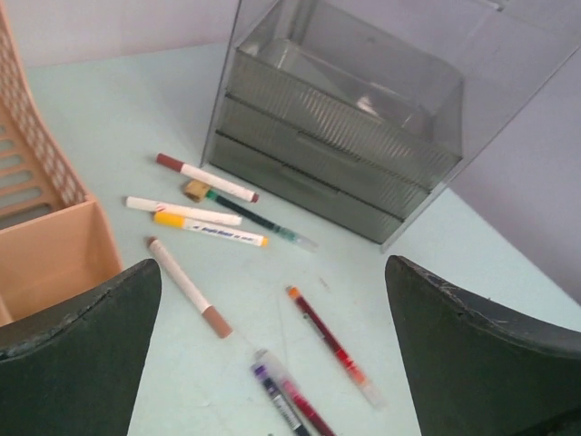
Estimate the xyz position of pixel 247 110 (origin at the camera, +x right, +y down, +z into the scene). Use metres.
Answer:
(-0.044, -0.108, 0.389)

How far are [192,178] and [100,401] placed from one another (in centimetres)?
37.8

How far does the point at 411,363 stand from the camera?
124mm

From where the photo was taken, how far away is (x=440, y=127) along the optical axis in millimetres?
479

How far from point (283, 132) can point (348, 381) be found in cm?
25.2

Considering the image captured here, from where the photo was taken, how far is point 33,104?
31.8 centimetres

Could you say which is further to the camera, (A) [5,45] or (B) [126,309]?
(A) [5,45]

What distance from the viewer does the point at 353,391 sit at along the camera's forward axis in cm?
36.8

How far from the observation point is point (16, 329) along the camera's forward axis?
0.080 metres

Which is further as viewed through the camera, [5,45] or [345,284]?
[345,284]

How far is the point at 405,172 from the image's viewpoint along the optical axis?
0.399 meters

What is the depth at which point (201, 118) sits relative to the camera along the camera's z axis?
0.530 metres

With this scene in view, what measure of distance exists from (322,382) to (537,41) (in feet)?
1.389

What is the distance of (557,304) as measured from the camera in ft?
1.802

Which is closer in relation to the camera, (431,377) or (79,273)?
(431,377)

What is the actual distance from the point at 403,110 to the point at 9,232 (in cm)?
46.5

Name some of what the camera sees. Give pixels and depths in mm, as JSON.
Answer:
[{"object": "red pen", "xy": [329, 343], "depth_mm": 385}, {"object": "drawer bin", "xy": [334, 136], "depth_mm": 387}, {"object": "brown-tipped pen", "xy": [187, 287], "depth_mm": 365}]

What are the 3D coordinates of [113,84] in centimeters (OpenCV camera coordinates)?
(-23.6, -17.9, 51.1)
